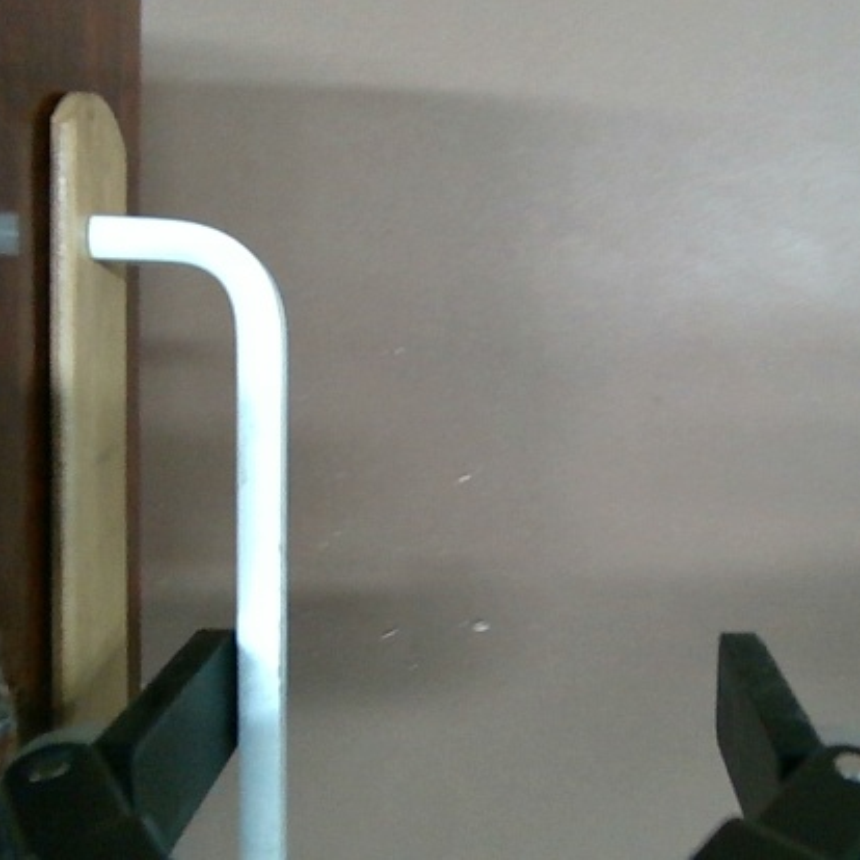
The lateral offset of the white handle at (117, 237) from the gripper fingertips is 61 mm to the left.
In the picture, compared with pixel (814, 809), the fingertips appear higher.
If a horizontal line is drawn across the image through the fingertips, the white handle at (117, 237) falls above it.
